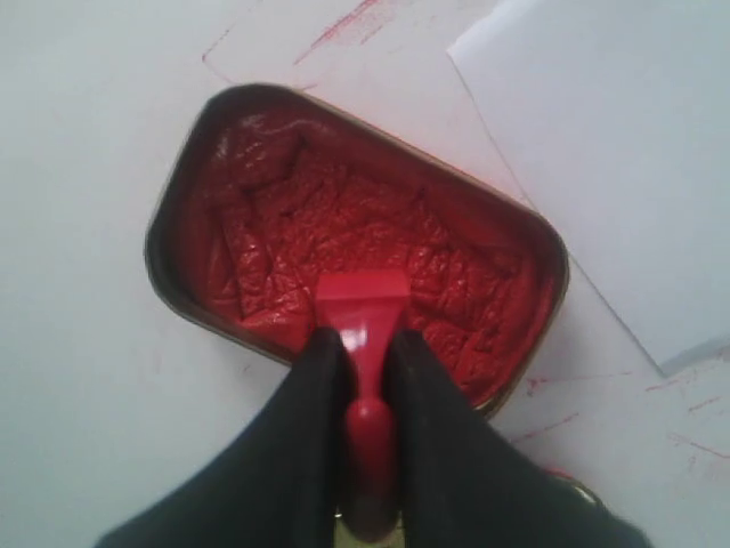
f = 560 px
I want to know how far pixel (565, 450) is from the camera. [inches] 8 inches
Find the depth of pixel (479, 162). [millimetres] 202 millimetres
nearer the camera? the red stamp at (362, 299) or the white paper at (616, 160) the red stamp
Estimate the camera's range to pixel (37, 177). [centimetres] 20 centimetres
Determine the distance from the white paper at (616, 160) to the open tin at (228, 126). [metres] 0.14 metres
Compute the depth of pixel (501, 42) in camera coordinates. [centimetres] 20 centimetres
